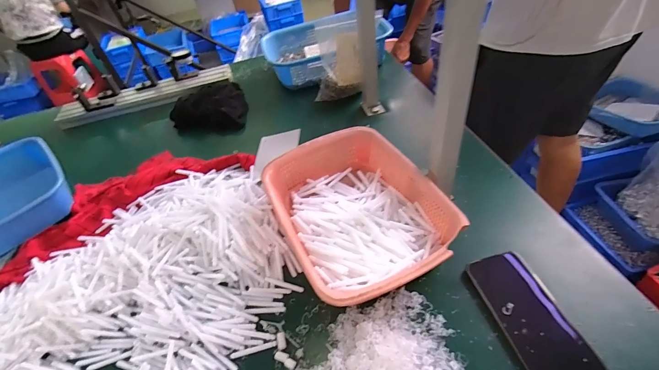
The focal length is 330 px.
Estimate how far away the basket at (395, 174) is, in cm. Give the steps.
Opposite edges: (321, 135), (401, 286)
True size: about 26.3 cm
Apparent size = sqrt((401 - 321)^2 + (286 - 135)^2) = 171 px
Depth = focal length * true size / apparent size = 330 * 26.3 / 171 = 50.8 cm
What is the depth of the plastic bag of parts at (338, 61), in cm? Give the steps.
Opposite edges: (338, 22), (339, 99)
True size: about 17.8 cm
Apparent size = sqrt((339 - 338)^2 + (99 - 22)^2) = 77 px
Depth = focal length * true size / apparent size = 330 * 17.8 / 77 = 76.3 cm
